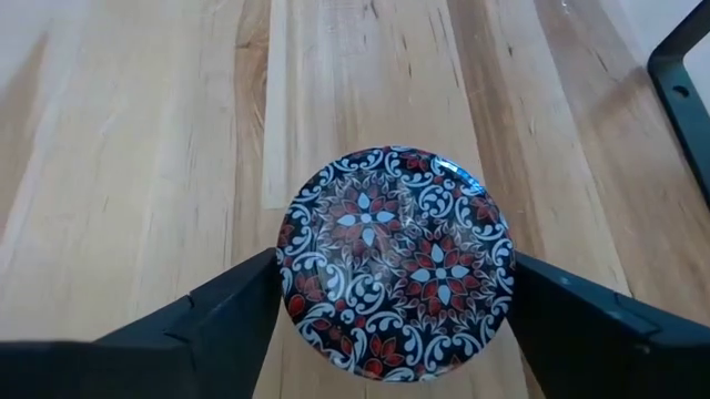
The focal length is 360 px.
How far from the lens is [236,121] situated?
0.487ft

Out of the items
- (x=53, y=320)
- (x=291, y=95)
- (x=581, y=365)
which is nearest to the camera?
(x=581, y=365)

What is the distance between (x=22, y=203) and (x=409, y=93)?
15.7 centimetres

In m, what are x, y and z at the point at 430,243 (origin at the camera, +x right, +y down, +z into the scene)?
(0.017, 0.010, 0.089)

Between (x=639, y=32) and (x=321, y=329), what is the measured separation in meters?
0.20

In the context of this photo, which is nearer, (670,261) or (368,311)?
(368,311)

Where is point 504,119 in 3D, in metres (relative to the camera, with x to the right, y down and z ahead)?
(0.060, -0.034, 0.150)

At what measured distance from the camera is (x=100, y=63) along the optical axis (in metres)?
0.16

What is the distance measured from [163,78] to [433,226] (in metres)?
0.14

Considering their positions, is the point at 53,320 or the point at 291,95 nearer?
the point at 53,320

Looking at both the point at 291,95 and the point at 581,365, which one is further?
the point at 291,95

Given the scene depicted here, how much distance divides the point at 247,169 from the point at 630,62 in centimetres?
17.7

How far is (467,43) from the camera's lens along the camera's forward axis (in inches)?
6.54

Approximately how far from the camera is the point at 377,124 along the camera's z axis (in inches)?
5.85

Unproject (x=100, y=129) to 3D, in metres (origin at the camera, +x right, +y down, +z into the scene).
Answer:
(-0.108, -0.030, 0.146)

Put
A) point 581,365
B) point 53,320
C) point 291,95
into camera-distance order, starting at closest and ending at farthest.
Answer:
point 581,365 < point 53,320 < point 291,95

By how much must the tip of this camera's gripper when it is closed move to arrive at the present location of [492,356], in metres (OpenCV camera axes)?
(0.032, 0.032, 0.006)

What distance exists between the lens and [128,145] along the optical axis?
0.14m

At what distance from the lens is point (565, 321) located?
0.246 ft

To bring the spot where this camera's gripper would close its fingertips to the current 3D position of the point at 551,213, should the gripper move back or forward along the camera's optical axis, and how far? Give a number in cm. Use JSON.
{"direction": "forward", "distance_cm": 2.5}

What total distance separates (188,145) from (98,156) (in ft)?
0.12

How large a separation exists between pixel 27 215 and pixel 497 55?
0.20m

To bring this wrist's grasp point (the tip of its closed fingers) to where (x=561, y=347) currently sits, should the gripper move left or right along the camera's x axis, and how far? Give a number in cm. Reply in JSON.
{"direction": "right", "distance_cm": 3.3}

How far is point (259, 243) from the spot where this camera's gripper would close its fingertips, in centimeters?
5.1

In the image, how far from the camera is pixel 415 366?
81mm

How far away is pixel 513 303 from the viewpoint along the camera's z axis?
9.3cm

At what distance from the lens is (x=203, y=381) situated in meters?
0.06
